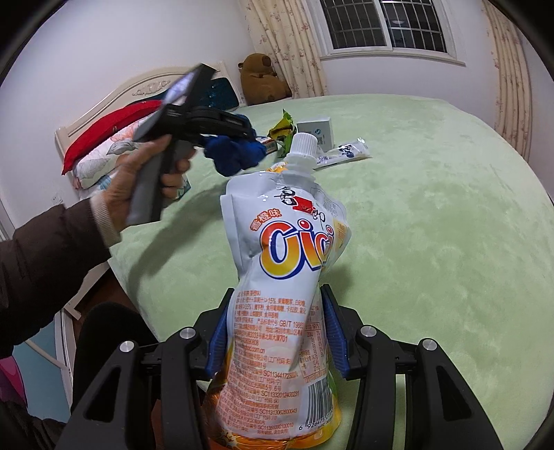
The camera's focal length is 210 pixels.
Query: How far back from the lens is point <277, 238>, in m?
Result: 0.090 metres
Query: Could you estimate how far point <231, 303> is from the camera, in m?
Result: 0.090 metres
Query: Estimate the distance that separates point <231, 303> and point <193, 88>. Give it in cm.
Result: 23.8 centimetres
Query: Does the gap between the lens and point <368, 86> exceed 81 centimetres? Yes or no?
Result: Yes
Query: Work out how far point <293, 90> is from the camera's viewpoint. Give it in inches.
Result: 74.1 inches
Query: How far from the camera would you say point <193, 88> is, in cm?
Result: 18.6 centimetres
